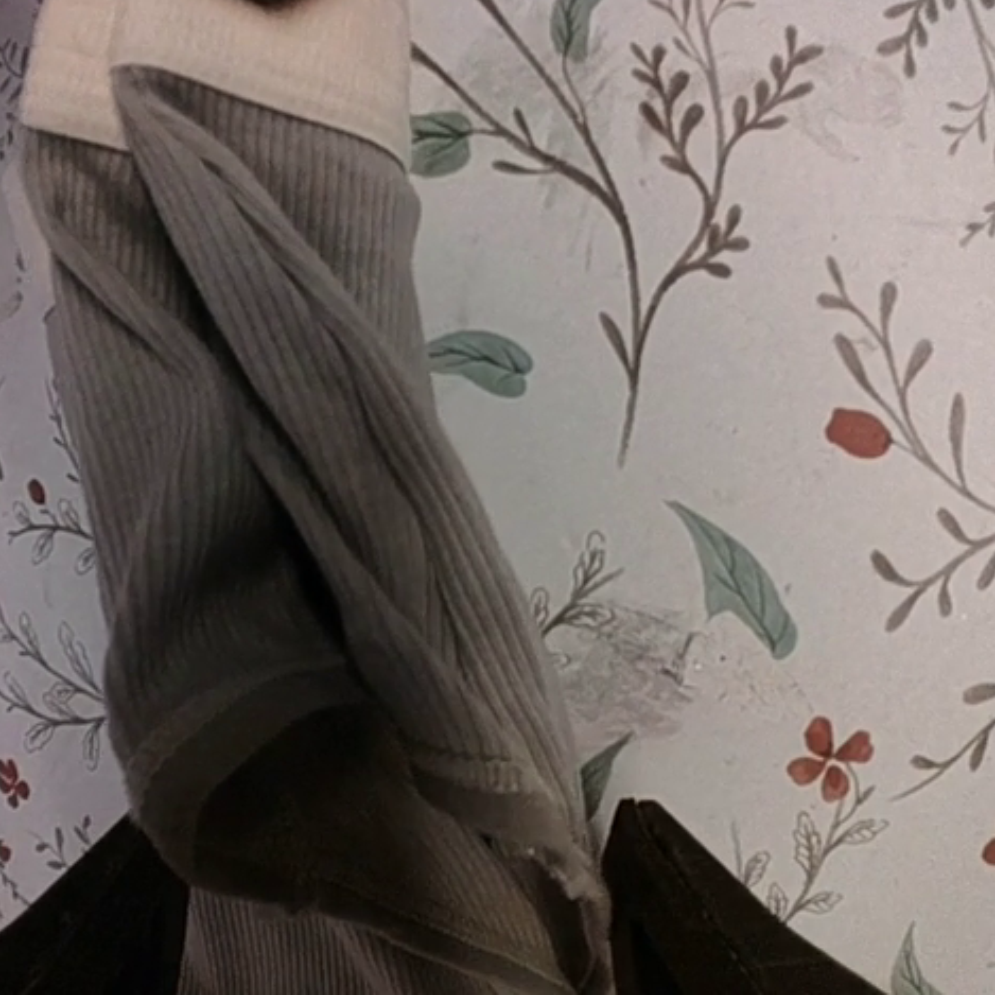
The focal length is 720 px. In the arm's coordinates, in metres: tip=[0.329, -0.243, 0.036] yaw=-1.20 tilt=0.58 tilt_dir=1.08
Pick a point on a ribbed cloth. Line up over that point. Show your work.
Ribbed cloth: pixel (342, 739)
Where the gripper would land: (420, 817)
Offset right in the image ≈ -0.009 m
Offset up in the image ≈ 0.014 m
Image right, in the arm's axes = (cos(yaw), sin(yaw)) = (cos(-1.20), sin(-1.20)) = (0.362, -0.932)
Image up, in the arm's axes = (-sin(yaw), cos(yaw)) = (0.932, 0.362)
Move = offset right * image right + offset up * image up = -0.009 * (0.362, -0.932) + 0.014 * (0.932, 0.362) = (0.010, 0.013) m
Target = tip + move = (0.329, -0.243) + (0.010, 0.013) = (0.339, -0.230) m
Distance to move = sqrt(0.010^2 + 0.013^2) = 0.016 m
Lined up already (within 0.02 m)? 0.016 < 0.02, so yes
